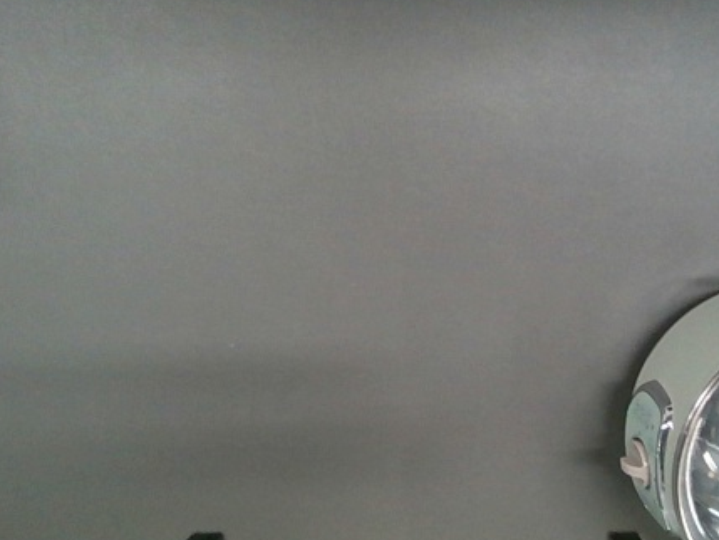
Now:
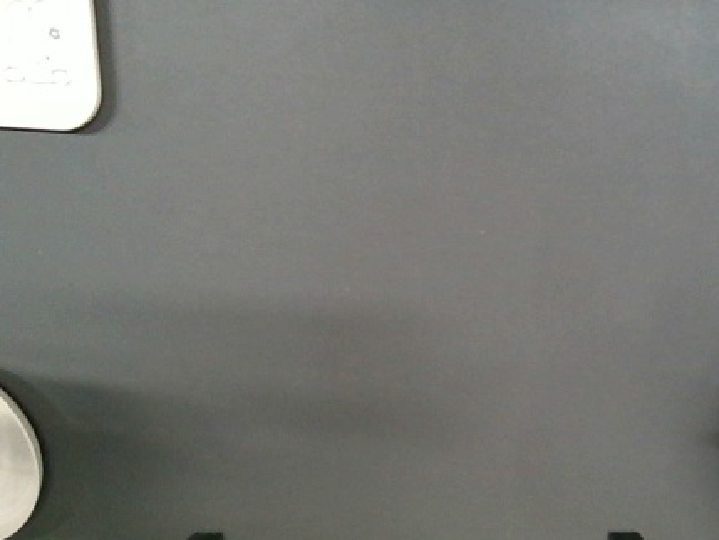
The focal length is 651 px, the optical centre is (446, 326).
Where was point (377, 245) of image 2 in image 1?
[257, 302]
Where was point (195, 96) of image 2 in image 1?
[72, 174]
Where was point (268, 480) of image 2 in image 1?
[168, 534]
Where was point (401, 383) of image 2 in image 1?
[289, 429]
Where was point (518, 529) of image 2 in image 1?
out of view
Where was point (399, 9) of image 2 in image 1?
[260, 89]
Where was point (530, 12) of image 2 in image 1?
[378, 89]
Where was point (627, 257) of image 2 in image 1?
[485, 299]
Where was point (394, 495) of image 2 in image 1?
[292, 536]
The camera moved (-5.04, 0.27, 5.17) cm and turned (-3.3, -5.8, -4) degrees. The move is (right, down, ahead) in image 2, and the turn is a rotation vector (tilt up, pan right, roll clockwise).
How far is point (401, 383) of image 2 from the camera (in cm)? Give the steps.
Same point in image 1: (289, 429)
Lens distortion: small
With the camera's turn undone = (289, 429) rotated by (3.3, 5.8, 4) degrees = (353, 381)
Parallax in x = 353 - 401 = -48 px
Pixels from centre = 353 - 446 = -93 px
Depth = (focal length × move right - pixels from centre × move ahead) / parallax = (651 × (-5.04) - (-93) × 5.17) / (-48) = (-3281.04 - (-480.81)) / (-48) = -2800.23 / (-48) = 58.3 cm
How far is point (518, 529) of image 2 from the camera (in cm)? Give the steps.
Same point in image 1: out of view, so can't triangulate
Depth ≈ 60.0 cm
